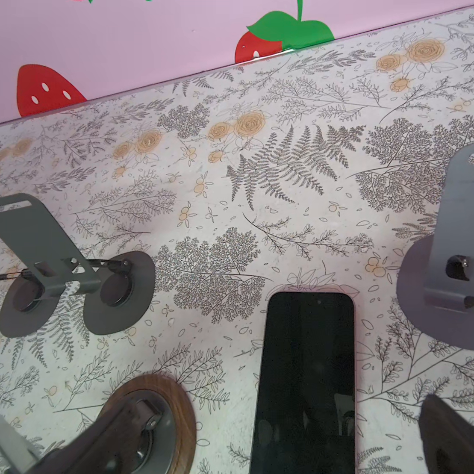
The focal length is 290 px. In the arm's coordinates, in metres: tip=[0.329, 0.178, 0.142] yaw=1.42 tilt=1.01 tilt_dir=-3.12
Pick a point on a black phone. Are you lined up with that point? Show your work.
Black phone: pixel (302, 456)
Spot straight below the gripper: (323, 419)
Gap right in the picture ≈ -0.015 m
Gap up in the picture ≈ -0.020 m
Picture right, in the arm's axes = (cos(yaw), sin(yaw)) = (cos(1.42), sin(1.42)) = (0.150, 0.989)
Picture up, in the arm's axes = (-sin(yaw), cos(yaw)) = (-0.989, 0.150)
Move = gap right × picture right + gap up × picture up = -0.015 × (0.150, 0.989) + (-0.020) × (-0.989, 0.150) = (0.018, -0.018) m
Target = tip + move = (0.329, 0.178) + (0.018, -0.018) = (0.347, 0.160) m
Distance to move = √(0.018² + (-0.018)²) = 0.025 m
Lined up (within 0.02 m)? 0.025 ≥ 0.02, so no
